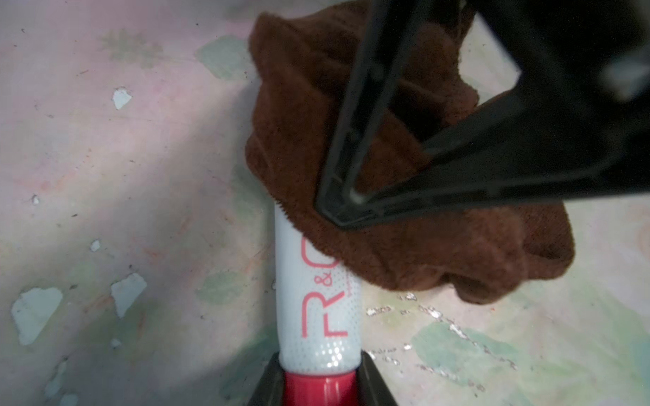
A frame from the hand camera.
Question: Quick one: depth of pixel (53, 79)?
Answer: 0.123 m, roughly.

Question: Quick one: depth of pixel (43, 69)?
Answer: 0.124 m, roughly.

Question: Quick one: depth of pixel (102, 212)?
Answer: 0.105 m, roughly.

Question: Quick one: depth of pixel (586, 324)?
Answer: 0.110 m, roughly.

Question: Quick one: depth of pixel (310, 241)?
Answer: 0.080 m, roughly.

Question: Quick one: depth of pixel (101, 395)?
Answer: 0.084 m, roughly.

